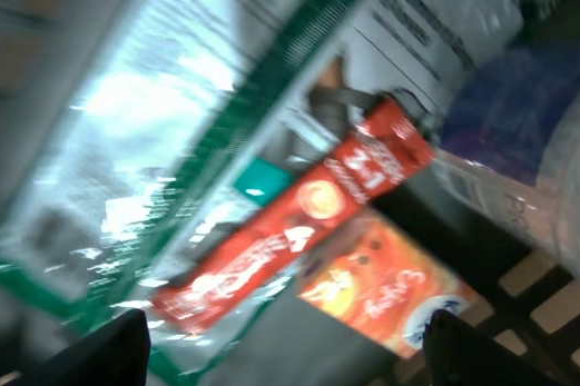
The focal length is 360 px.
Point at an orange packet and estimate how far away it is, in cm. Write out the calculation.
Pixel: (377, 284)
Endpoints: (351, 327), (418, 246)
Size in pixels = √((418 - 351)² + (327 - 246)²) = 105 px
Actual size ≈ 5.0 cm
Distance from the camera = focal length · actual size / size in pixels = 360 · 5.0 / 105 = 17.1 cm
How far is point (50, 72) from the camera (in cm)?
15.1
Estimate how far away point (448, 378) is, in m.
0.083
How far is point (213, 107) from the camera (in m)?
0.156
